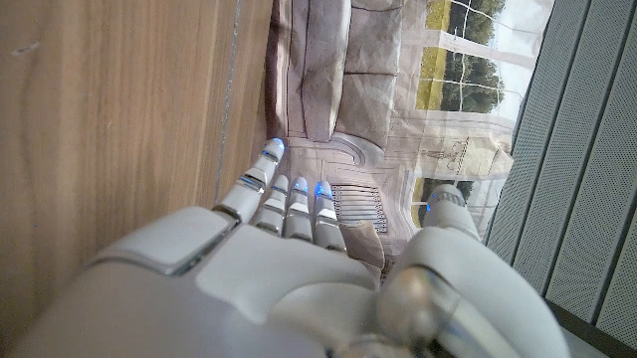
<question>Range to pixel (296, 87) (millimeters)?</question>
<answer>644</answer>
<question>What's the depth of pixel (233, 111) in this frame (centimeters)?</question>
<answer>40.6</answer>
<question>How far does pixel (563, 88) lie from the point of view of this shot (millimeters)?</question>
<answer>1232</answer>
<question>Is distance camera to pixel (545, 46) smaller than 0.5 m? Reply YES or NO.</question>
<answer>NO</answer>
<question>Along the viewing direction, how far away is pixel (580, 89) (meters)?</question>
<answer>1.174</answer>
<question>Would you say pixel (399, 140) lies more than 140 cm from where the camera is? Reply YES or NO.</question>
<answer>NO</answer>
